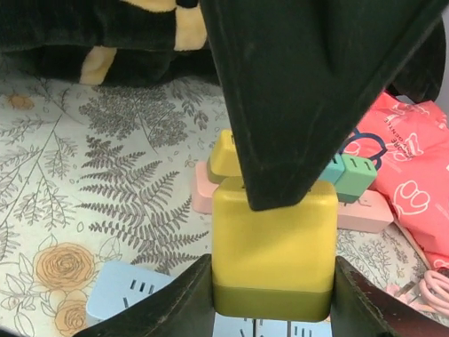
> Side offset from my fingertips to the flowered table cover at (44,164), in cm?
19.2 centimeters to the left.
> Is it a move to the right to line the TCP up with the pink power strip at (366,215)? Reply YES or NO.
YES
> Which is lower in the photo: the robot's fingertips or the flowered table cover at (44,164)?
In the photo, the robot's fingertips appear lower than the flowered table cover at (44,164).
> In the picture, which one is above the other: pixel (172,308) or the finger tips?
In the picture, the finger tips are above pixel (172,308).
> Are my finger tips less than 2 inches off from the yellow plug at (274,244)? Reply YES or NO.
YES
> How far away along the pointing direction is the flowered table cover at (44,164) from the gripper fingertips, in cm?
Looks like 15.7 centimeters.
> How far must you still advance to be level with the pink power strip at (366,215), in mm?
189 millimeters ahead.
